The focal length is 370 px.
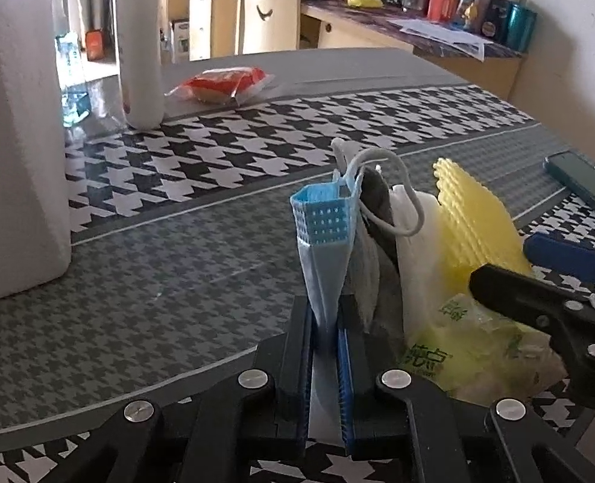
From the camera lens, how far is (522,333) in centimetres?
13.4

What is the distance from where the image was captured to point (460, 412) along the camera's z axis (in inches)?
2.81

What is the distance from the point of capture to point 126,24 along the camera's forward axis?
0.752ft

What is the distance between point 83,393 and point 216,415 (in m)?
0.107

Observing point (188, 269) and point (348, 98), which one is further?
point (348, 98)

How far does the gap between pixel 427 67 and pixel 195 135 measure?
416 millimetres

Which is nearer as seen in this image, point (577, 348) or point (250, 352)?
point (577, 348)

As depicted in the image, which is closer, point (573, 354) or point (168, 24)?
point (573, 354)

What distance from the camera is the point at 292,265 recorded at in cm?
20.3

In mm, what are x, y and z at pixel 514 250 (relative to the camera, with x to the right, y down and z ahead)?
(118, 7, 179)

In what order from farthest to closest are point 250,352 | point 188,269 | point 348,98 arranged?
point 348,98
point 188,269
point 250,352

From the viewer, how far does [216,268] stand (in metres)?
0.196

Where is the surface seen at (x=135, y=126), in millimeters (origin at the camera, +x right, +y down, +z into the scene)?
(-142, -97, 289)

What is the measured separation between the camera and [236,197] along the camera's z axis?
240 mm

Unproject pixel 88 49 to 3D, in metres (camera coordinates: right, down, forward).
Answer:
(-1.831, -1.582, 2.497)

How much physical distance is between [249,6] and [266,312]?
1.254 metres

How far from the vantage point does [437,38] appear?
72.0 cm

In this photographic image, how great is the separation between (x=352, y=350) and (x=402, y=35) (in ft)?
2.590

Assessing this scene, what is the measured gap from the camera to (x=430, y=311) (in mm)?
138

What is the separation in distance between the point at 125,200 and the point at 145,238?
41mm

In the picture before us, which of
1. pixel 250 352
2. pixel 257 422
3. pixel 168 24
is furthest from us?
pixel 168 24

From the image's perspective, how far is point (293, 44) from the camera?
0.978 meters

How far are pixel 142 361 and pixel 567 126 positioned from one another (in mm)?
1223
